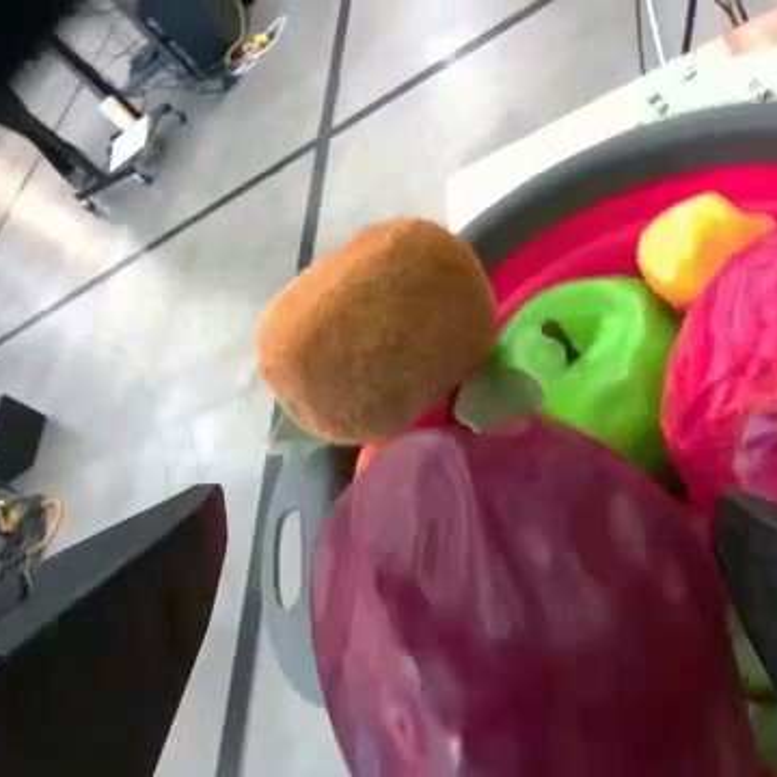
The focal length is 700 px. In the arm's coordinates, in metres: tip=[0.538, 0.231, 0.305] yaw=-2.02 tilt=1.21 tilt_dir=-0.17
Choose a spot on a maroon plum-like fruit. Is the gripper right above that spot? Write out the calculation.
Maroon plum-like fruit: at (534, 605)
Spot straight below the gripper: (474, 516)
Gap right in the image ≈ 0.007 m
Gap up in the image ≈ -0.017 m
Image right, in the arm's axes = (cos(yaw), sin(yaw)) = (cos(-2.02), sin(-2.02)) = (-0.434, -0.901)
Image up, in the arm's axes = (-sin(yaw), cos(yaw)) = (0.901, -0.434)
Move = gap right × image right + gap up × image up = 0.007 × (-0.434, -0.901) + (-0.017) × (0.901, -0.434) = (-0.018, 0.001) m
New position = tip + move = (0.538, 0.231) + (-0.018, 0.001) = (0.520, 0.232) m
Distance to move = √((-0.018)² + 0.001²) = 0.018 m
Lined up (within 0.02 m)? 0.018 < 0.02, so yes
